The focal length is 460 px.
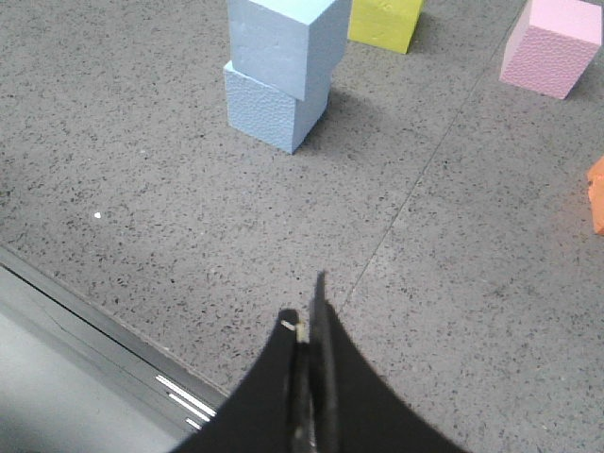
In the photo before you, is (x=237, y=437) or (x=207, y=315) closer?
(x=237, y=437)

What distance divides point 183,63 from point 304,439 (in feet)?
1.279

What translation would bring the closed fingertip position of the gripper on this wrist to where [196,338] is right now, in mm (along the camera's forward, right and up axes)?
(164, -65, -42)

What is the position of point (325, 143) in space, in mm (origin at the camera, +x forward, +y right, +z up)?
(377, 21, 58)

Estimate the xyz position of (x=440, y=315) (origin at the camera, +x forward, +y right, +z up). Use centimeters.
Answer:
(30.0, 9.1, -6.4)

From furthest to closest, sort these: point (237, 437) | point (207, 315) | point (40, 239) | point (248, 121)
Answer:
point (248, 121)
point (40, 239)
point (207, 315)
point (237, 437)

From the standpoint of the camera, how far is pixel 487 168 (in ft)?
1.227

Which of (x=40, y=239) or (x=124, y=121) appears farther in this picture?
(x=124, y=121)

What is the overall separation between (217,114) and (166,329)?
18.6 cm

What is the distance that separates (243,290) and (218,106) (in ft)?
0.561

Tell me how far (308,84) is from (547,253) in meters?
0.206

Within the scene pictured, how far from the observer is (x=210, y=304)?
0.963ft

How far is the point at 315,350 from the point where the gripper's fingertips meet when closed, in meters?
0.023

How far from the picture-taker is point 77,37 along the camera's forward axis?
16.86 inches

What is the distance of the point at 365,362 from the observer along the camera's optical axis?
3.39 inches

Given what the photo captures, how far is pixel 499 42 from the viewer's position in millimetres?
469

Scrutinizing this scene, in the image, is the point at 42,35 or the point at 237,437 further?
the point at 42,35

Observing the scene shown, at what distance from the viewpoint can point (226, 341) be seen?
0.922 feet

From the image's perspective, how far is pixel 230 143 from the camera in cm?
37.0

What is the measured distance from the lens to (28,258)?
0.994 ft

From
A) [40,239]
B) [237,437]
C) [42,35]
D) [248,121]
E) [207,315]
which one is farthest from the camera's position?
[42,35]

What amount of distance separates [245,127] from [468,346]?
8.91 inches

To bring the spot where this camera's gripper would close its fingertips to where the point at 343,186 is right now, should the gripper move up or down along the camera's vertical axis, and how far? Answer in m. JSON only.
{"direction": "up", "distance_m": 0.054}

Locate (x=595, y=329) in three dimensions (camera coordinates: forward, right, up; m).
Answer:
(0.302, 0.191, -0.074)

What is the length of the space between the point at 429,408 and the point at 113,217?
238 mm

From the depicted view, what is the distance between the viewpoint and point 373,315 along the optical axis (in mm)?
297

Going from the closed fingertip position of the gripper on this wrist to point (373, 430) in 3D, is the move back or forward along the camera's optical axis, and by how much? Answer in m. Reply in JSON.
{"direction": "back", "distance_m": 0.051}
